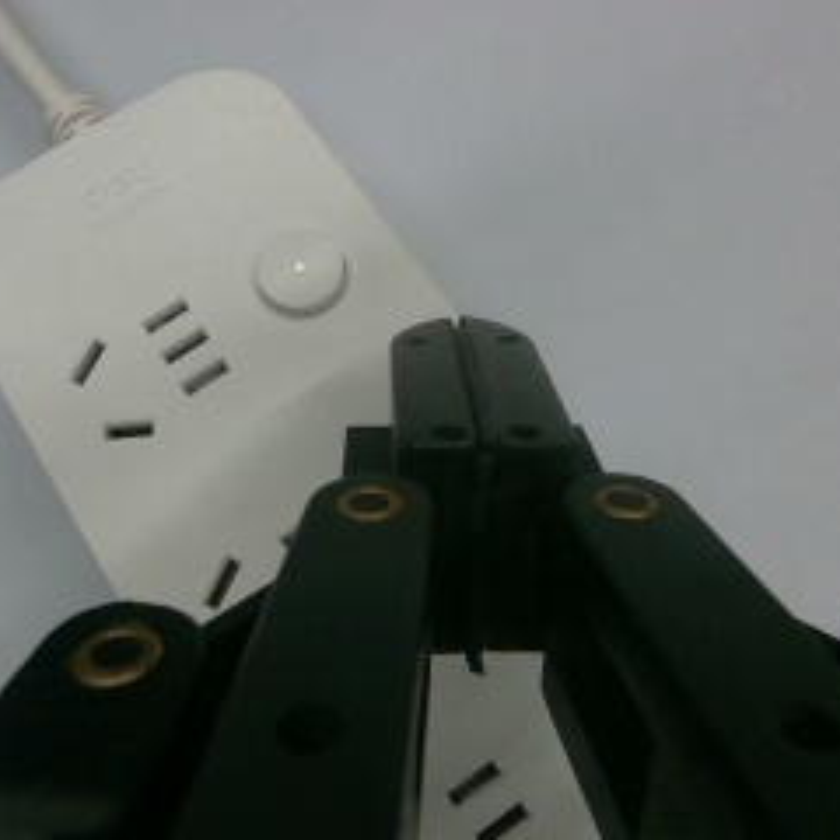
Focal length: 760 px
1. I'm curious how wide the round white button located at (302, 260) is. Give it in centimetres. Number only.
1.5
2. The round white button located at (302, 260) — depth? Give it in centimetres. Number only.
12.7
